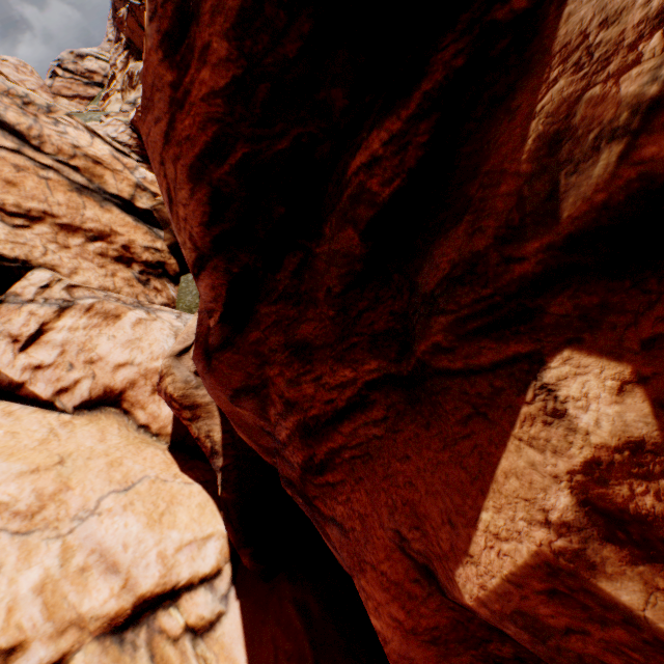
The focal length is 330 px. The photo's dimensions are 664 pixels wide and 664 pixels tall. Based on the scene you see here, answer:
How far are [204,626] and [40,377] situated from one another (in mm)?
9476

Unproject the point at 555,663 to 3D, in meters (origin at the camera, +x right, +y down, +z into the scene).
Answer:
(1.37, 2.03, 2.03)

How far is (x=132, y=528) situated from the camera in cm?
772

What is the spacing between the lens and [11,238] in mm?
13125

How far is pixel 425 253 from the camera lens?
3.06 meters

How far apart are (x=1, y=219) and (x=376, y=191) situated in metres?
17.3

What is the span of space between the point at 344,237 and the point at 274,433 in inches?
128

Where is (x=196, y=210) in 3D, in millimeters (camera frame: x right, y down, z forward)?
(-1629, -1467, 3994)

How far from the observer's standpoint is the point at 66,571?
6.85 meters

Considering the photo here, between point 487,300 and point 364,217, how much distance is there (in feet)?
4.88

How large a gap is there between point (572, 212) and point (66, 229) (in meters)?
19.5

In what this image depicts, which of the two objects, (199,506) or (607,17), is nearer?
(607,17)

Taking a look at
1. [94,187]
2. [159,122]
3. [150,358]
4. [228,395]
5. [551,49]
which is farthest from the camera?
[94,187]

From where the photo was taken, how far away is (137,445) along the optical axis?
33.2 ft

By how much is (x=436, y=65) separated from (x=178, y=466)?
10.6 m

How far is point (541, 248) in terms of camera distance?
209 centimetres

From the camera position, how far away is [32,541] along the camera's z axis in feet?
23.5

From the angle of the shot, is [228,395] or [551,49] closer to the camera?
[551,49]

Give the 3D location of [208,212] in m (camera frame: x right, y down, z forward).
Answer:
(-1.51, -1.46, 4.04)

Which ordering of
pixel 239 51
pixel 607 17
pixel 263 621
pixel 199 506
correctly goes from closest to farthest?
pixel 607 17 → pixel 239 51 → pixel 263 621 → pixel 199 506

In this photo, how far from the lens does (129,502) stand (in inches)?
324

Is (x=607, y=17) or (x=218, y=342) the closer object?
(x=607, y=17)

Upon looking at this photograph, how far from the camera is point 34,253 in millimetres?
13469
